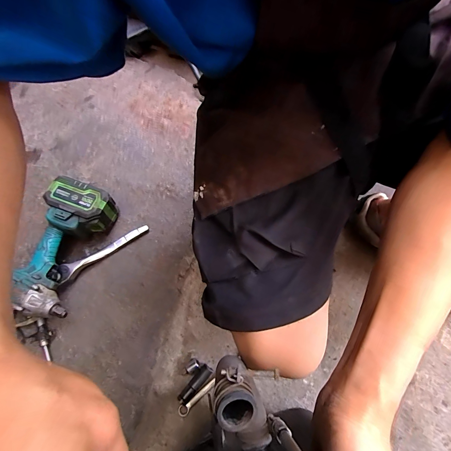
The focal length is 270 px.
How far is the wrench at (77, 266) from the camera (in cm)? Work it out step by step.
Edge pixels: (50, 279), (149, 230)
Physical span parallel to the image plane ~ 23.6 cm
Span in the image = sqrt((149 - 50)**2 + (279 - 230)**2) = 110 px
Distance = focal length * physical span / span in the image = 270 * 23.6 / 110 = 57.9 cm
